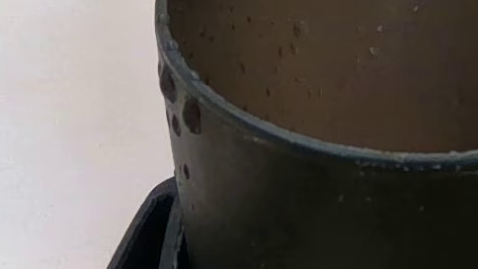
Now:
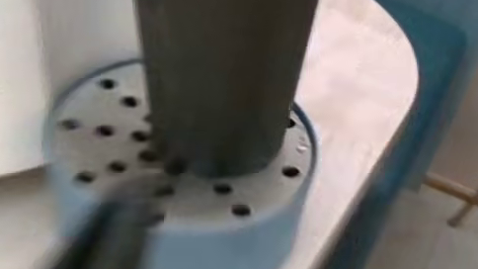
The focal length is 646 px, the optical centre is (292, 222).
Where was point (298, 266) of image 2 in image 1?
out of view
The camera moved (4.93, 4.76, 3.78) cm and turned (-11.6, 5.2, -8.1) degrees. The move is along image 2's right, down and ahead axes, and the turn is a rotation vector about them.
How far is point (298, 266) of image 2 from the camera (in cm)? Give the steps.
In image 1: out of view, so can't triangulate
Estimated depth ≈ 32.8 cm
